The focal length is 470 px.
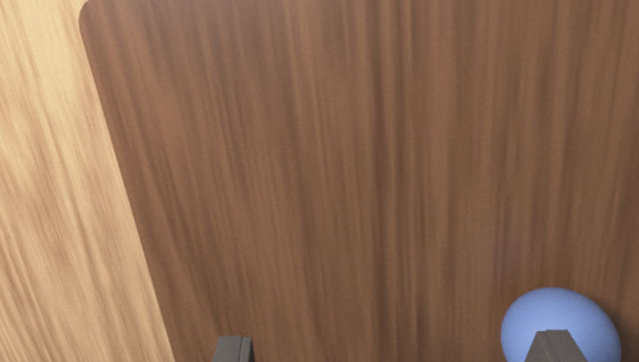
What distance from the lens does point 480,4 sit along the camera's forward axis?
0.164 m

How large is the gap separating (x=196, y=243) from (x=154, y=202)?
0.085ft

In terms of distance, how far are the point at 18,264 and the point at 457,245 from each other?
21.0 centimetres

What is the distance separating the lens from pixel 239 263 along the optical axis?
0.217 m

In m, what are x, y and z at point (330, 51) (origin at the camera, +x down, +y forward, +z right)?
(-0.048, 0.175, 0.004)

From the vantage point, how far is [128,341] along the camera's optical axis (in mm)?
244

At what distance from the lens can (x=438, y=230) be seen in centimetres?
19.9

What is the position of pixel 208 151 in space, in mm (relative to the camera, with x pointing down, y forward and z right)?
(-12, 196, -47)

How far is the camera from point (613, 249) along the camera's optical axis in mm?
194

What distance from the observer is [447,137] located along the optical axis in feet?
0.601

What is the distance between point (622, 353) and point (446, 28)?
0.168 meters

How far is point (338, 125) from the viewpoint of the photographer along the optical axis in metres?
0.186

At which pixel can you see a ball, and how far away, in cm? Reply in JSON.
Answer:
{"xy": [561, 315], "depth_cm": 17.5}

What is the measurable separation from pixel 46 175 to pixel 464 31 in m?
0.186

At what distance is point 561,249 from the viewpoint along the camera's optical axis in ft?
0.646
